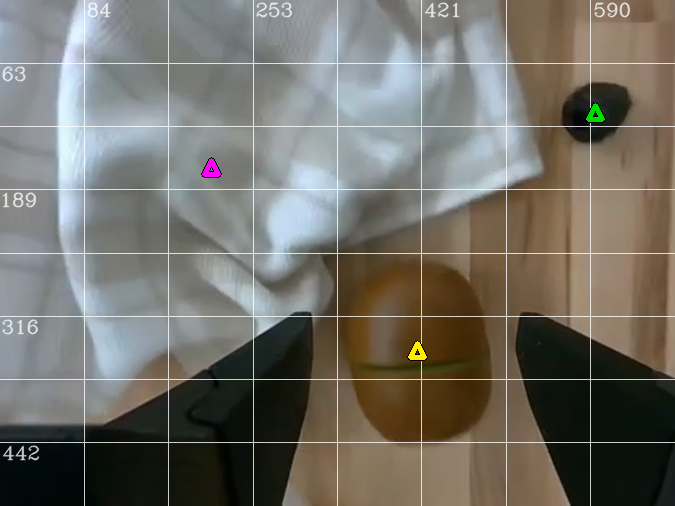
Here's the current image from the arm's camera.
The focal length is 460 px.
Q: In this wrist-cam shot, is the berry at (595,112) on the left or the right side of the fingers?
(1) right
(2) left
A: (1)
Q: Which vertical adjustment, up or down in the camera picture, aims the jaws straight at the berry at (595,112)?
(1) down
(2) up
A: (2)
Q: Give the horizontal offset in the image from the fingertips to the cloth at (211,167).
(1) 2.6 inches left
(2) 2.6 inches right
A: (1)
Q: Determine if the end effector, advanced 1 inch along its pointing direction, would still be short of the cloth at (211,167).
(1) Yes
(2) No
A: (1)
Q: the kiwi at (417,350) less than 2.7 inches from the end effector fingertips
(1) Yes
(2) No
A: (1)
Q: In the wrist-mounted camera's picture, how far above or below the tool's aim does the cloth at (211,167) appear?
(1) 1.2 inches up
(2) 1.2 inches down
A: (1)
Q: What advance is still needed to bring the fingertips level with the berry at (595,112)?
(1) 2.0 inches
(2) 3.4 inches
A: (2)
